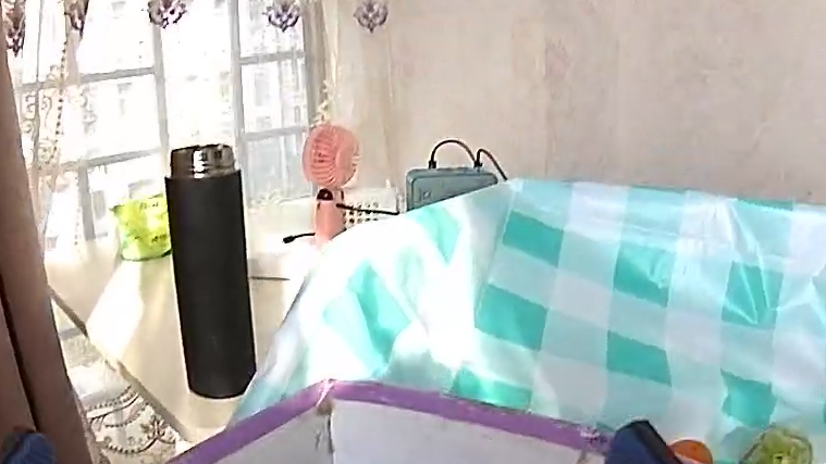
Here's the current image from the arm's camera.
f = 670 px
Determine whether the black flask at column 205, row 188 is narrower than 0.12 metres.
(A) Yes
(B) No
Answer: A
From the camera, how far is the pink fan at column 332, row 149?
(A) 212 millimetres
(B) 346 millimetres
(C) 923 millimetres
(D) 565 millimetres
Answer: C
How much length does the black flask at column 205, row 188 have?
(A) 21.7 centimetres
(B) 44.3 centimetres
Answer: A
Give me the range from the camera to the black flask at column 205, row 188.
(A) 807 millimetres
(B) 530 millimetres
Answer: B
